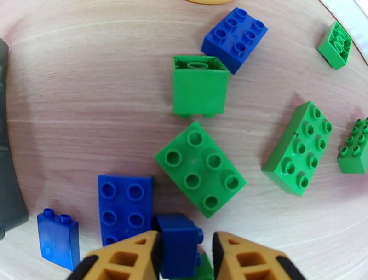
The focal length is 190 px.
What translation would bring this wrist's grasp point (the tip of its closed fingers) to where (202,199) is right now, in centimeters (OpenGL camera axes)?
(0.7, 1.8, -1.6)

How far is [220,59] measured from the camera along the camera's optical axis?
0.127m

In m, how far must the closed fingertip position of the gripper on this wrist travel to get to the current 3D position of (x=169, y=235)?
0.011

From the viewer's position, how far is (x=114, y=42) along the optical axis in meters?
0.128

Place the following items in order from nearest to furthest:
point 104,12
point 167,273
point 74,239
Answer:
point 167,273
point 74,239
point 104,12

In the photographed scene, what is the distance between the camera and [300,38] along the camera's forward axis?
14.5 centimetres

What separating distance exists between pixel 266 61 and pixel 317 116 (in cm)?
6.1

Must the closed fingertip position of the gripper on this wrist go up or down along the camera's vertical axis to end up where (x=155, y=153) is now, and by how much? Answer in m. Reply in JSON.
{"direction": "up", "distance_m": 0.043}

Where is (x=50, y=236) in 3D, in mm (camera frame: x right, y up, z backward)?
(-96, -65, -98)

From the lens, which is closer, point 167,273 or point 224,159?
point 167,273

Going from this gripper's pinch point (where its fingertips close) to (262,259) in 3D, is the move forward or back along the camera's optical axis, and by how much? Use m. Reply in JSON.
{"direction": "back", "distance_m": 0.028}

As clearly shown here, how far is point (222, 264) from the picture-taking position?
0.069m

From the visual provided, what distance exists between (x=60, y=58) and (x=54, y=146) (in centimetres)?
7.4

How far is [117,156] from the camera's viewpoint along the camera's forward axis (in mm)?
122

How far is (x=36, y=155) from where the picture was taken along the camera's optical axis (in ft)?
0.381

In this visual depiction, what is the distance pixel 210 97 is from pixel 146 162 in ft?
0.189

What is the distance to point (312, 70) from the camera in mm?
142

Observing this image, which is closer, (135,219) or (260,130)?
(135,219)

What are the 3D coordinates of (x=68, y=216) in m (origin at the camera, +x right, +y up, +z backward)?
(-0.083, -0.051, -0.109)

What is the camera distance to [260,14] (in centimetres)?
14.3

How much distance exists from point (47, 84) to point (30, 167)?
2.71 inches

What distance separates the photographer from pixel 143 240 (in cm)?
7.8

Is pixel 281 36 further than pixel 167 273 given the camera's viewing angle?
Yes

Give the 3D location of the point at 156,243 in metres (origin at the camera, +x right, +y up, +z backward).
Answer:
(-0.013, -0.044, -0.077)

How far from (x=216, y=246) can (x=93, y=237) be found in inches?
3.56

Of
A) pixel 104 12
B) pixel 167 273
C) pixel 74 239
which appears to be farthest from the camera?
pixel 104 12

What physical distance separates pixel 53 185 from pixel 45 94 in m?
0.072
